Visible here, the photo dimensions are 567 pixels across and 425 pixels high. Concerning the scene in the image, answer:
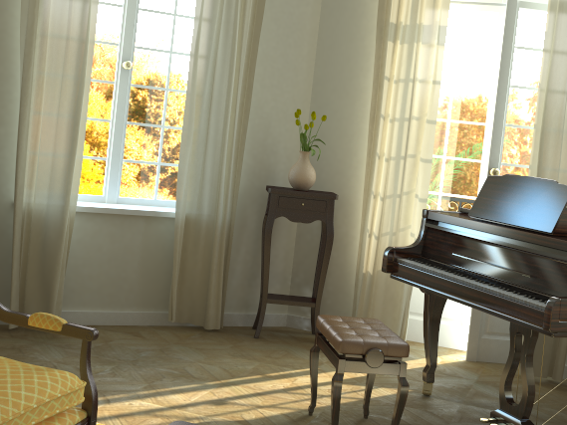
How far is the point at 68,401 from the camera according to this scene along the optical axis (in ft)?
10.6

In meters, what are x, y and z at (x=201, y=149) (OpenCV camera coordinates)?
(-0.60, -0.46, 6.50)

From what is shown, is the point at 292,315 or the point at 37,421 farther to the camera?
the point at 292,315

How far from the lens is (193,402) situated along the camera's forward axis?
4.94m

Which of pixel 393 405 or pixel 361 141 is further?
pixel 361 141

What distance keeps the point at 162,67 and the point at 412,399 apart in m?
3.12

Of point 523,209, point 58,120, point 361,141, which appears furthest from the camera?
point 361,141

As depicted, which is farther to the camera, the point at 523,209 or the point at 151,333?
the point at 151,333

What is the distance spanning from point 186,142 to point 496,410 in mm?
2831

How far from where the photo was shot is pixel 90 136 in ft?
21.7

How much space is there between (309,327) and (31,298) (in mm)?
2175

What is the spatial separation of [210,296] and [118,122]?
1.48 metres

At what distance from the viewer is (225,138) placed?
21.3ft

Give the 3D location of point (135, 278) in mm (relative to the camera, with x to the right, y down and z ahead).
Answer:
(-1094, 481, 6560)

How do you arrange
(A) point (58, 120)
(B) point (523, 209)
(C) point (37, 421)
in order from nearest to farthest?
(C) point (37, 421), (B) point (523, 209), (A) point (58, 120)

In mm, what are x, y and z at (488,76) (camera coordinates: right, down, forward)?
(1592, -1058, 6791)

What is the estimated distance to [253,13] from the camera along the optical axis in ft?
21.4

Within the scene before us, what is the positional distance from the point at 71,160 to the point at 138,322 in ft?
4.48

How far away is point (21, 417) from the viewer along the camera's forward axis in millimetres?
2964

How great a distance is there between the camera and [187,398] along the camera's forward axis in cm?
500

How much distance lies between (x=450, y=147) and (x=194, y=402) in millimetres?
3096

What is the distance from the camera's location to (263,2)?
6.49 meters

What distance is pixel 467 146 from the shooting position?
22.5ft
